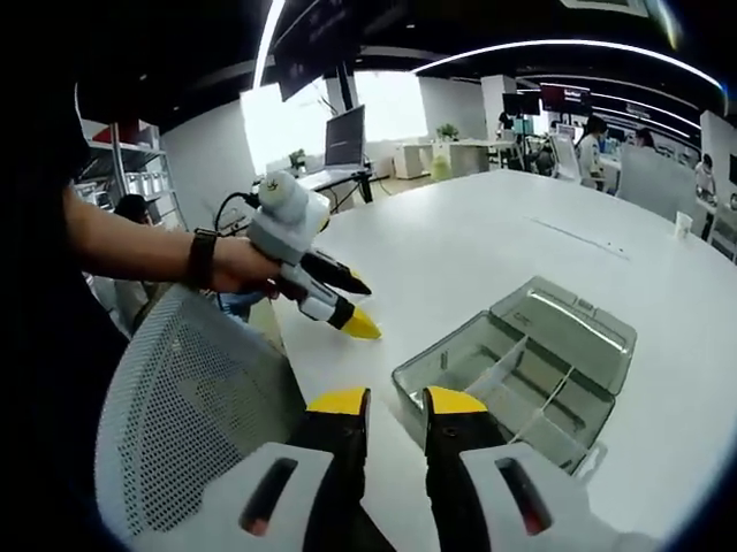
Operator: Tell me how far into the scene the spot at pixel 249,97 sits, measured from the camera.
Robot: 292.2cm
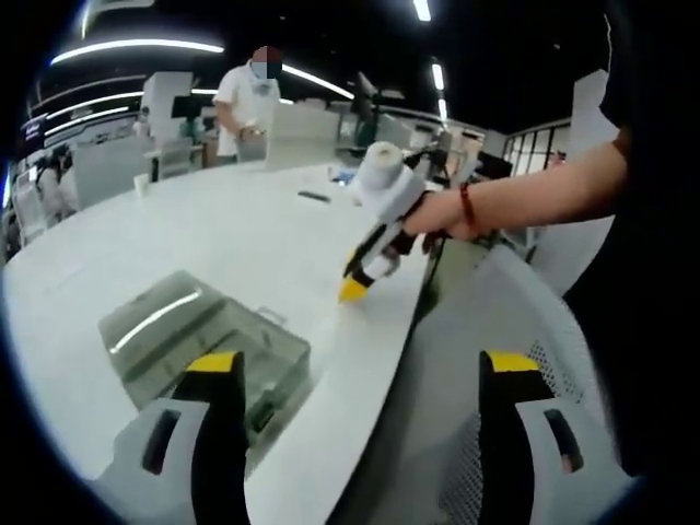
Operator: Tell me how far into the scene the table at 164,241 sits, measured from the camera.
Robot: 36.6cm
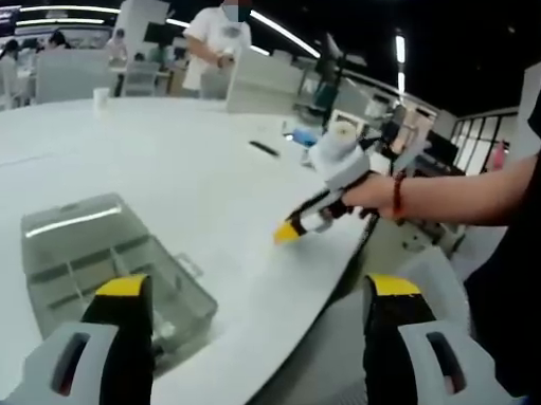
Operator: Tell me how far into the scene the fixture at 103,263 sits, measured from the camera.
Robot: 18.5cm
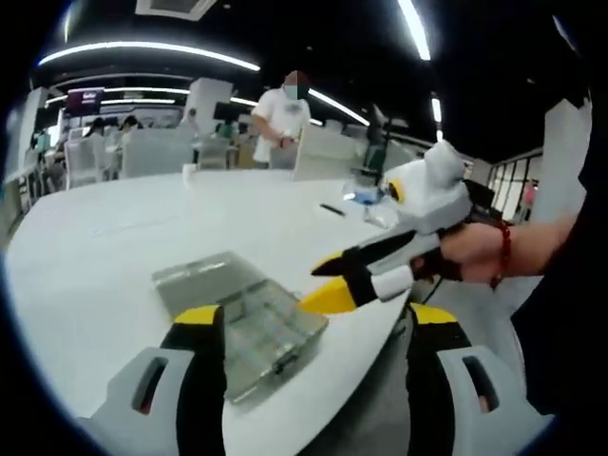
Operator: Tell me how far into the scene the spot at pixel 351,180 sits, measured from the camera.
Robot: 164.9cm
